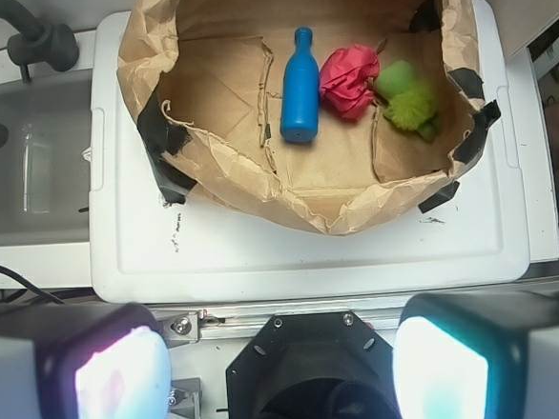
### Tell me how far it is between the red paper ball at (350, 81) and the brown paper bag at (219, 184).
~15.4 cm

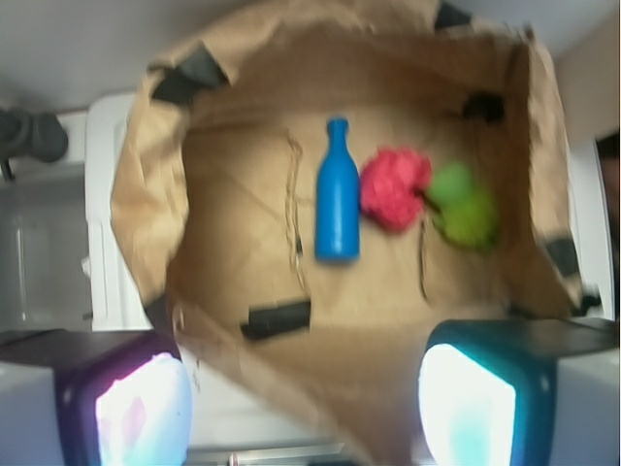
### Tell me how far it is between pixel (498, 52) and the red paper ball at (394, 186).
~9.6 cm

